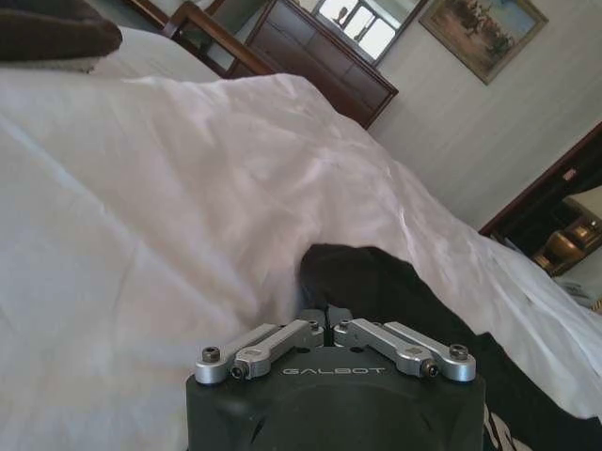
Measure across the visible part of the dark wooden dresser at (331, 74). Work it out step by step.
Physical size ≈ 108.9 cm
Endpoints: (262, 16), (378, 114)
Size in pixels = √((378 - 262)² + (114 - 16)²) = 152 px
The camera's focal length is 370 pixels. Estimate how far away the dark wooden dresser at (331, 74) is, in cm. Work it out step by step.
Depth = focal length · physical size / size in pixels = 370 · 108.9 / 152 = 265.1 cm
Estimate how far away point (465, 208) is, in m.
3.45
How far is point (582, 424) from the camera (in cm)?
45.7
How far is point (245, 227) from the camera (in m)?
0.31
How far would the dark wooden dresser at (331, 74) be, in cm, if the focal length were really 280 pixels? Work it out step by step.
Depth = focal length · physical size / size in pixels = 280 · 108.9 / 152 = 200.6 cm
